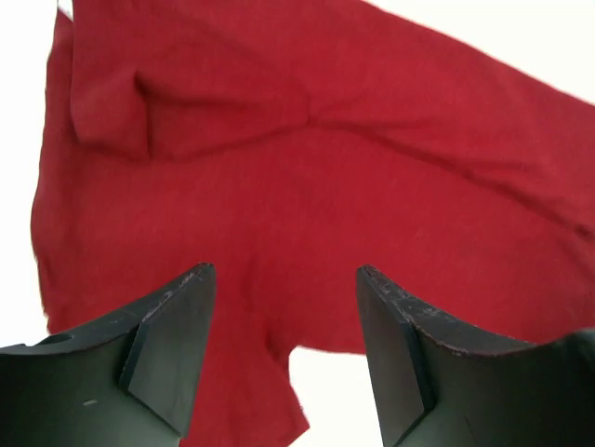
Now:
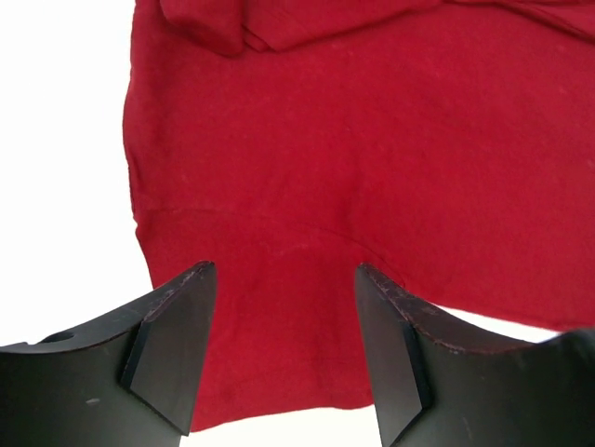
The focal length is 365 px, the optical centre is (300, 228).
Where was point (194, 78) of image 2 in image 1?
[104, 184]
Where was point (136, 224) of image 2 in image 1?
[47, 320]
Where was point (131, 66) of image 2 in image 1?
[40, 177]
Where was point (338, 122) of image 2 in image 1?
[234, 214]
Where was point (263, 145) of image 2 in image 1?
[171, 237]
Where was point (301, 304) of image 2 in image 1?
[215, 371]
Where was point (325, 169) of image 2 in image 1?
[227, 254]
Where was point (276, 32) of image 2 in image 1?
[177, 146]
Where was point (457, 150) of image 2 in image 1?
[328, 230]
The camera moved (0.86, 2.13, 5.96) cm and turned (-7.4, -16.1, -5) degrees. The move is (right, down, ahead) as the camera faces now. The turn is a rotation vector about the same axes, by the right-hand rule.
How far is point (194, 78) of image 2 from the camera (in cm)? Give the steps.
In image 1: (104, 184)
Lens distortion: small
Without the rotation = (104, 184) rotated by (7.4, 16.1, 5) degrees = (224, 130)
Parallax in y = 130 - 78 = 52 px
Pixels from centre = 130 - 228 = -98 px
Depth = (focal length * move down - pixels from centre * move ahead) / parallax = (365 * 2.13 - (-98) * 5.96) / 52 = (777.45 - (-584.08)) / 52 = 1361.53 / 52 = 26.2 cm
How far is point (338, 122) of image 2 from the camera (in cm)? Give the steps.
In image 1: (234, 214)
Lens distortion: small
Without the rotation = (234, 214) rotated by (7.4, 16.1, 5) degrees = (341, 165)
Parallax in y = 165 - 122 = 43 px
Pixels from centre = 165 - 228 = -63 px
Depth = (focal length * move down - pixels from centre * move ahead) / parallax = (365 * 2.13 - (-63) * 5.96) / 43 = (777.45 - (-375.48)) / 43 = 1152.93 / 43 = 26.8 cm
